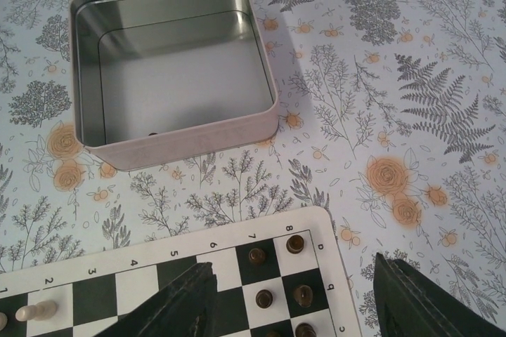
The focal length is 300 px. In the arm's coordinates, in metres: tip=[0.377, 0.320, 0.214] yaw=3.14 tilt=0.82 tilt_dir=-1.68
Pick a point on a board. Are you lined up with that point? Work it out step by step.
Board: pixel (100, 283)
Where the gripper would land if lowered straight down: (281, 283)
Offset right in the picture ≈ -0.164 m
Offset up in the picture ≈ -0.001 m
Picture right, in the arm's axes = (cos(yaw), sin(yaw)) = (cos(3.14), sin(3.14)) = (-1.000, 0.002)
Picture up, in the arm's axes = (-sin(yaw), cos(yaw)) = (-0.002, -1.000)
Move = offset right * picture right + offset up * picture up = -0.164 * (-1.000, 0.002) + (-0.001) * (-0.002, -1.000) = (0.164, 0.001) m
Goal = tip + move = (0.377, 0.320) + (0.164, 0.001) = (0.541, 0.321) m
Distance to move = sqrt(0.164^2 + 0.001^2) = 0.164 m
Lined up (within 0.02 m)? 0.164 >= 0.02, so no
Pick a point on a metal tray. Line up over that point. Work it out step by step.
Metal tray: pixel (175, 90)
Where the gripper would land if lowered straight down: (281, 283)
Offset right in the picture ≈ -0.124 m
Offset up in the picture ≈ 0.205 m
Picture right, in the arm's axes = (cos(yaw), sin(yaw)) = (cos(3.14), sin(3.14)) = (-1.000, 0.002)
Picture up, in the arm's axes = (-sin(yaw), cos(yaw)) = (-0.002, -1.000)
Move = offset right * picture right + offset up * picture up = -0.124 * (-1.000, 0.002) + 0.205 * (-0.002, -1.000) = (0.124, -0.205) m
Goal = tip + move = (0.377, 0.320) + (0.124, -0.205) = (0.501, 0.115) m
Distance to move = sqrt(0.124^2 + (-0.205)^2) = 0.240 m
Lined up before the move (within 0.02 m)? 0.240 >= 0.02, so no
